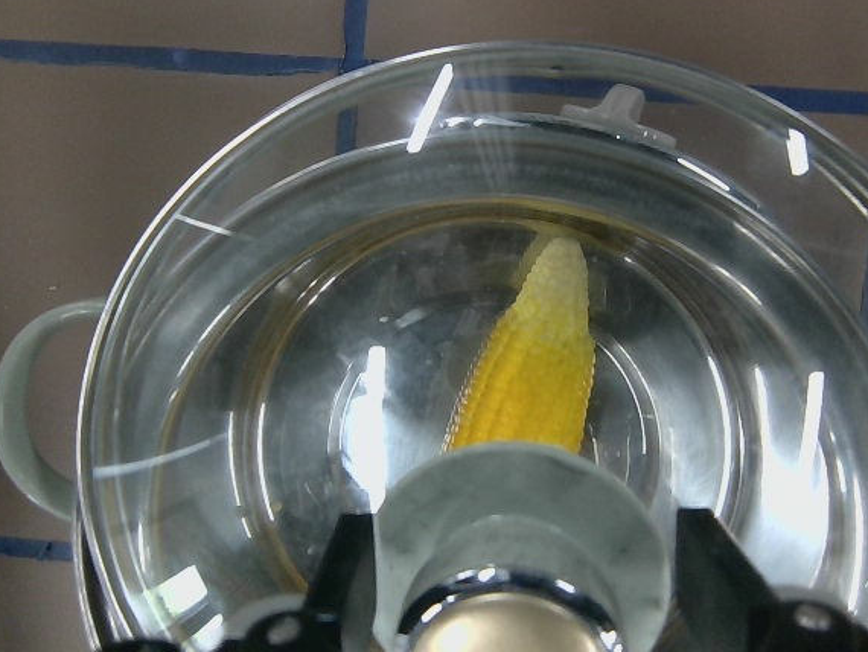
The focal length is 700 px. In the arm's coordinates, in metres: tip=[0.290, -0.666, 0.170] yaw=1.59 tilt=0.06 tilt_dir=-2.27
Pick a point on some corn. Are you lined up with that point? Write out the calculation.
Corn: pixel (529, 364)
Going straight down, the gripper lands at: (524, 546)
Offset right in the picture ≈ 0.004 m
Offset up in the picture ≈ 0.028 m
Picture right, in the arm's axes = (cos(yaw), sin(yaw)) = (cos(1.59), sin(1.59)) = (-0.019, 1.000)
Picture up, in the arm's axes = (-sin(yaw), cos(yaw)) = (-1.000, -0.019)
Move = offset right · picture right + offset up · picture up = 0.004 · (-0.019, 1.000) + 0.028 · (-1.000, -0.019) = (-0.028, 0.003) m
Goal = tip + move = (0.290, -0.666) + (-0.028, 0.003) = (0.262, -0.663) m
Length of the move = √((-0.028)² + 0.003²) = 0.028 m
Lined up (within 0.02 m)? 0.028 ≥ 0.02, so no
